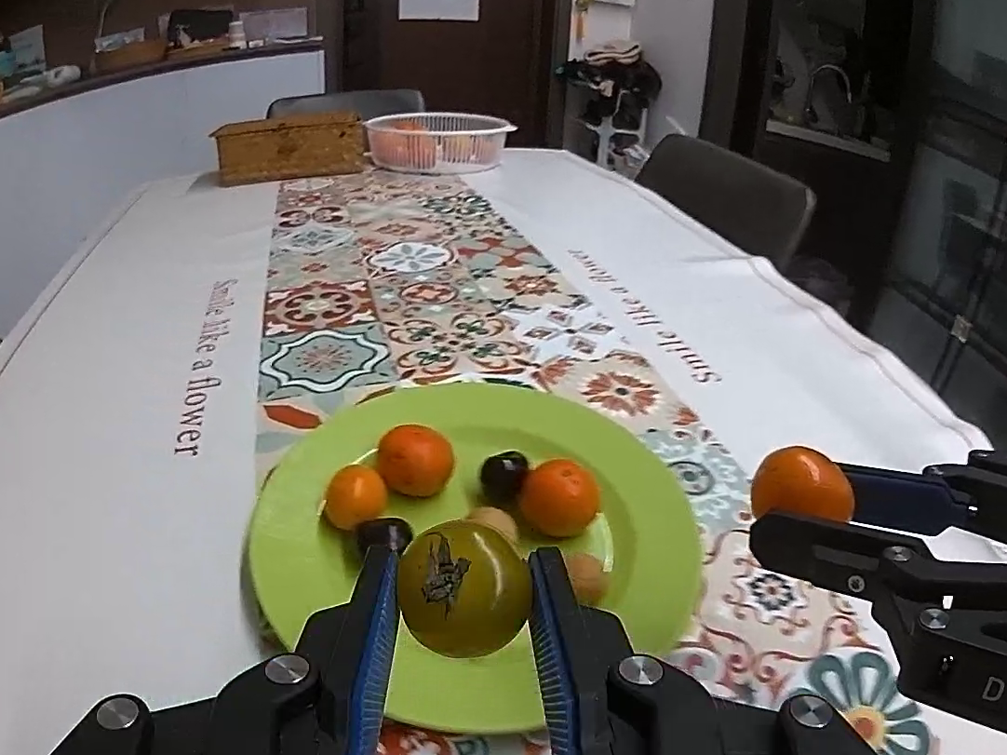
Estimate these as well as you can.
Would shoving the green plate located at (x=306, y=564) rightward bring it closer to the middle of the picture? Answer: yes
Sliding a ruler held flat across the picture from its top edge downward, which of the small orange fruit located at (x=414, y=459) or the green tomato located at (x=461, y=581) does the ruler reach first? Answer: the small orange fruit
Cutting away the image from the top down, is the green tomato located at (x=461, y=581) gone before the small orange fruit located at (x=414, y=459)? Answer: no
On which side should I place a label so it stays clear of the green plate located at (x=306, y=564), right or left? Answer: right
